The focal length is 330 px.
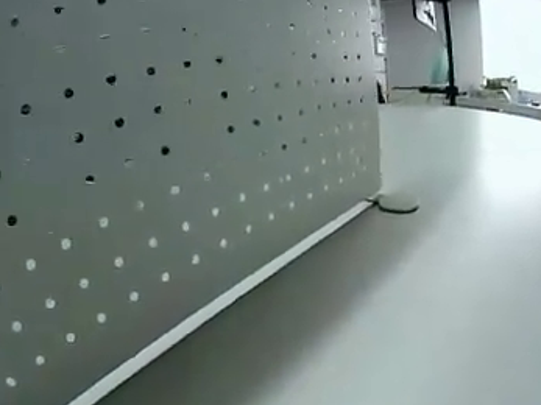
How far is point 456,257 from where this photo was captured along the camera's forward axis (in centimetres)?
25.9

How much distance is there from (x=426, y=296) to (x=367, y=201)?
19.5 cm

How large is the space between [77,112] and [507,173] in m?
0.595

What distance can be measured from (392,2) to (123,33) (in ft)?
19.625

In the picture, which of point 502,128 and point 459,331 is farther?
point 502,128

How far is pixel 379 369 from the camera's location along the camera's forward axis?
0.165 metres

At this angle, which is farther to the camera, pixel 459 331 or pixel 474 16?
pixel 474 16

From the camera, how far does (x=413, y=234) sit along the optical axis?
31.1 cm

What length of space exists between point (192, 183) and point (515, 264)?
0.901 ft

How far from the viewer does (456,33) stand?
415.3 cm

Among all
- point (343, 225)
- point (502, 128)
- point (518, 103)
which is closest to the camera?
point (343, 225)

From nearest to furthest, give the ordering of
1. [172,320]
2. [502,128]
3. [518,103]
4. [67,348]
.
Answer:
[67,348], [172,320], [502,128], [518,103]

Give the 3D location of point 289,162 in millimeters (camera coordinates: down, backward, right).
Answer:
(-34, -279, 15)

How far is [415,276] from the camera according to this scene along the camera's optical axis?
0.244 m

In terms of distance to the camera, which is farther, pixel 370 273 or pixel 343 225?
pixel 343 225

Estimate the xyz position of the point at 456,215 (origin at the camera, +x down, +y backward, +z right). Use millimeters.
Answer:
(8, -336, 210)

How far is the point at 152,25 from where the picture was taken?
17.3 centimetres

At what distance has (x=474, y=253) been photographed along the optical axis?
0.855 feet

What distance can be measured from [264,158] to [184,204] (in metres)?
0.077

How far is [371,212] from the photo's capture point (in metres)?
0.373

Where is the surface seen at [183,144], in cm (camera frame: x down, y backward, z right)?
(-3.9, -20.6, -5.6)

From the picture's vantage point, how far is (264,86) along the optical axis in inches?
9.68

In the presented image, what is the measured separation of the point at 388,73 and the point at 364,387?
563.9cm
